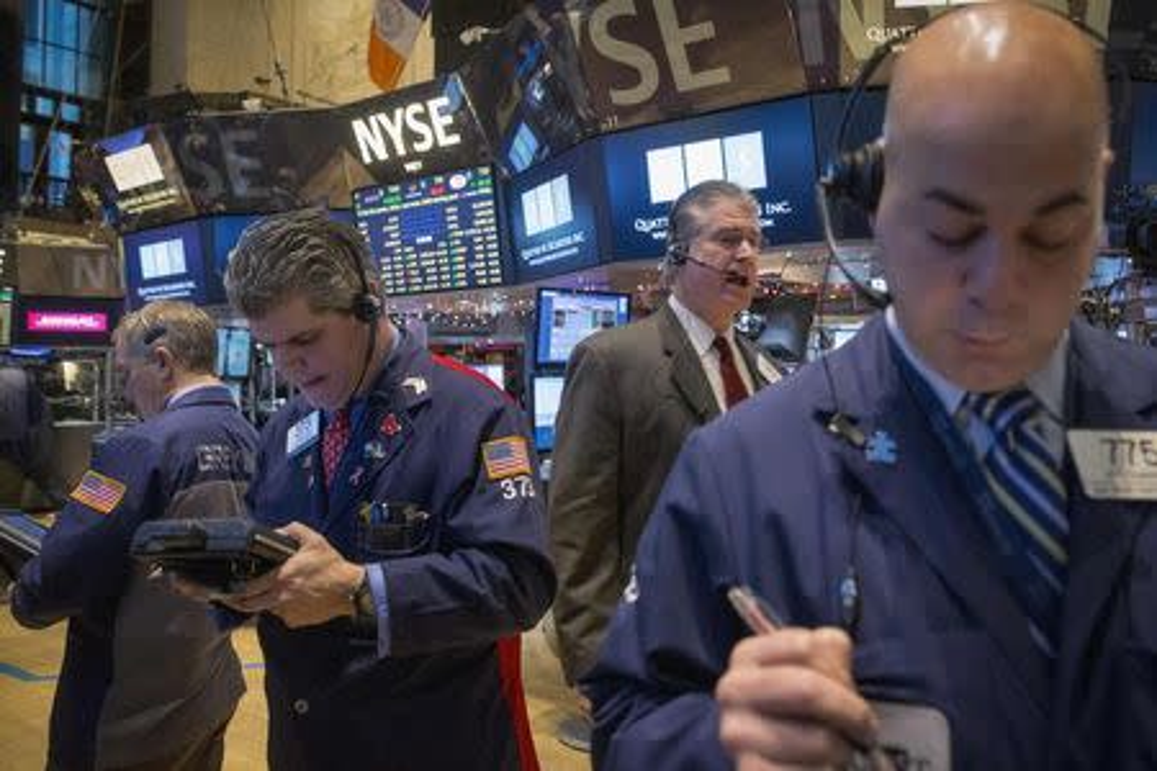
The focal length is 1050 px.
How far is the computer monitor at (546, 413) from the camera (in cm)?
516.8
